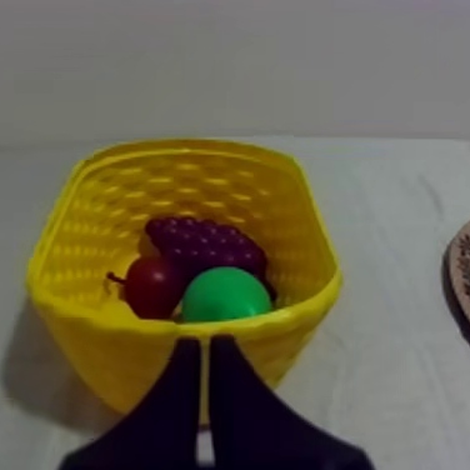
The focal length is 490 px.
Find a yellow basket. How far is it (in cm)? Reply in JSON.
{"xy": [226, 181], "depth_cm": 42.3}
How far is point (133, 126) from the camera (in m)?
0.664
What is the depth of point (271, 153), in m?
0.393
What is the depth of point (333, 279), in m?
0.266
